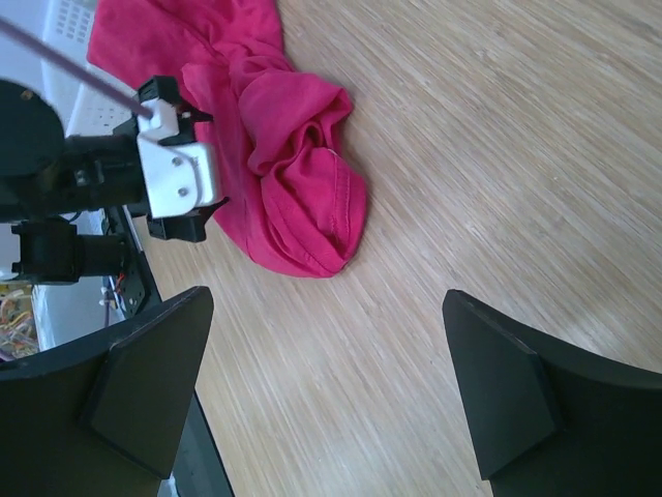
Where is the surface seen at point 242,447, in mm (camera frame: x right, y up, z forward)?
(-94, -207, 418)

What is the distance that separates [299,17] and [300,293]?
0.828ft

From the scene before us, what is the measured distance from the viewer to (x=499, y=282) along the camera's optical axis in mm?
245

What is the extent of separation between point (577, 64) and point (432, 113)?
0.088 meters

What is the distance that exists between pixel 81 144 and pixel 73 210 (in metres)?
0.049

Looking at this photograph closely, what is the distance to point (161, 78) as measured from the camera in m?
0.292

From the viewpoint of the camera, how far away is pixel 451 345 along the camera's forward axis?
141mm

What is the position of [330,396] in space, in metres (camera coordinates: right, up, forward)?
(-0.002, -0.123, 0.336)

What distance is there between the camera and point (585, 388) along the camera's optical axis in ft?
0.217

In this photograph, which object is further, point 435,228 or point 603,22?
point 435,228

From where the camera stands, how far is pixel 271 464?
0.387m

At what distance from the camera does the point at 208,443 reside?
1.508 ft

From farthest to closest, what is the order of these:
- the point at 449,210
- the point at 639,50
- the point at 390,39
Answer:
the point at 390,39, the point at 449,210, the point at 639,50

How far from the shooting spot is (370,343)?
0.309m

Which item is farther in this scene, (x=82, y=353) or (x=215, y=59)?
(x=215, y=59)

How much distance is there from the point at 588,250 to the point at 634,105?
75mm

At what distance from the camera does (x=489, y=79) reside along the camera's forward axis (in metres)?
0.250

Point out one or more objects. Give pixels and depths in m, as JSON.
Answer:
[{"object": "red t-shirt", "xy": [301, 176], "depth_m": 0.309}]
